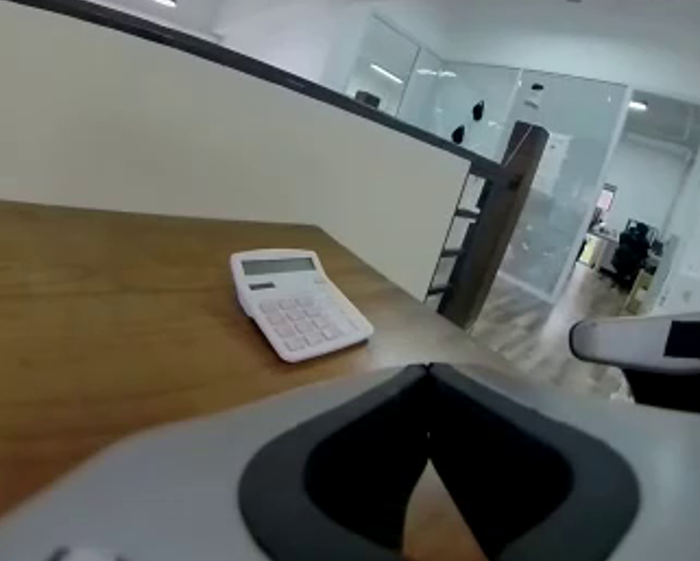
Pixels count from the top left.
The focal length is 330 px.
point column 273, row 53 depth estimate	3398 mm
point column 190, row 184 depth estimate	509 mm
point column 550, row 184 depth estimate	2732 mm
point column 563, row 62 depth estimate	2302 mm
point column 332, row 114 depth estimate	589 mm
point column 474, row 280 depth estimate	1535 mm
